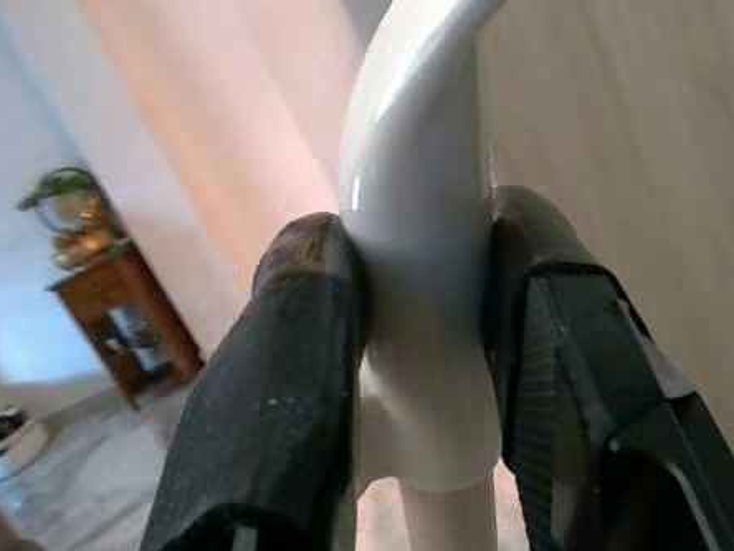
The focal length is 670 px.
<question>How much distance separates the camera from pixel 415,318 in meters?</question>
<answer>0.091 m</answer>
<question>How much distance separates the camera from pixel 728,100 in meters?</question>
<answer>0.923 m</answer>
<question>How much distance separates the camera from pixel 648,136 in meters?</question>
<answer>0.946 m</answer>
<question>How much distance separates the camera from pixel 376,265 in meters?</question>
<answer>0.086 m</answer>
